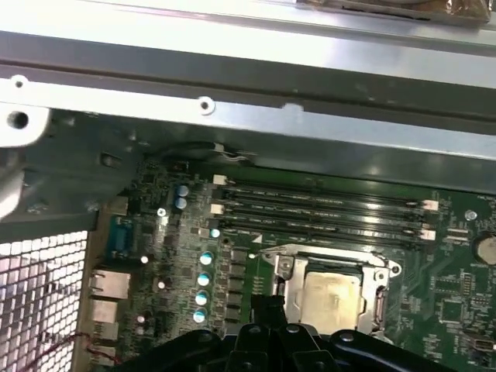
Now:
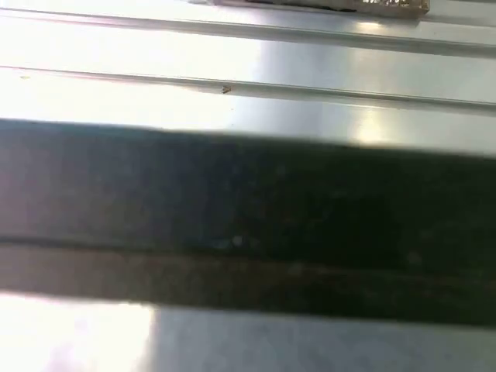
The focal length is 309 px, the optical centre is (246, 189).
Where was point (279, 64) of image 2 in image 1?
[365, 60]
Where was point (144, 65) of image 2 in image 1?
[259, 56]
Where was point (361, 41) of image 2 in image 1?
[431, 44]
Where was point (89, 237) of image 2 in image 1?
hidden
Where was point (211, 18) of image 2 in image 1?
[313, 21]
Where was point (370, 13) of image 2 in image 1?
[441, 22]
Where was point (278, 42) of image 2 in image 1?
[365, 42]
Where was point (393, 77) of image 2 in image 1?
[455, 74]
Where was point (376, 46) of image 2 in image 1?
[442, 49]
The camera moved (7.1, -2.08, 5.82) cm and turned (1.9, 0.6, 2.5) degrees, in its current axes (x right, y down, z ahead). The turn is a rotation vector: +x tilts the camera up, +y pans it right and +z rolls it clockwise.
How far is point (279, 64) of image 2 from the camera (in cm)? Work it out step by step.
In image 1: (365, 60)
Lens distortion: small
Without the rotation = (365, 60) rotated by (-1.9, -0.6, -2.5) degrees = (354, 67)
Shift in x = 354 - 279 = 75 px
Pixels from centre = 354 - 246 = 108 px
Depth = (focal length × move right - pixels from centre × move ahead) / shift = (309 × 7.1 - 108 × 5.82) / 75 = (2193.9 - 628.56) / 75 = 1565.34 / 75 = 20.9 cm
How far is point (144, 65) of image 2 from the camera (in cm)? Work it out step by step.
In image 1: (259, 56)
Lens distortion: small
Without the rotation = (259, 56) rotated by (-1.9, -0.6, -2.5) degrees = (250, 68)
Shift in x = 250 - 144 = 106 px
Pixels from centre = 250 - 246 = 4 px
Depth = (focal length × move right - pixels from centre × move ahead) / shift = (309 × 7.1 - 4 × 5.82) / 106 = (2193.9 - 23.28) / 106 = 2170.62 / 106 = 20.5 cm
